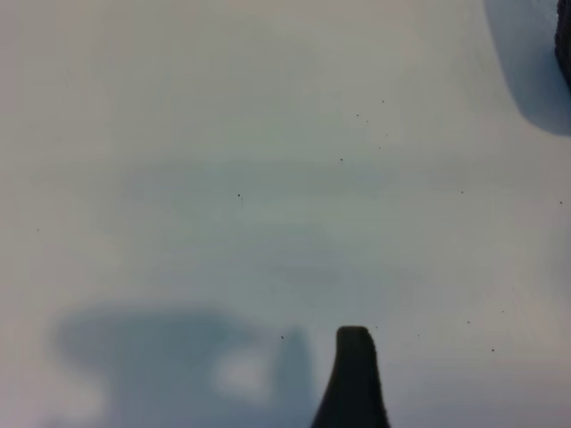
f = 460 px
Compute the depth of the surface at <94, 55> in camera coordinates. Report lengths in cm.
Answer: 43
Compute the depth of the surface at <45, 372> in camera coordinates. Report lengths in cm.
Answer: 29
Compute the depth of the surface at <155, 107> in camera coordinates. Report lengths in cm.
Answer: 40
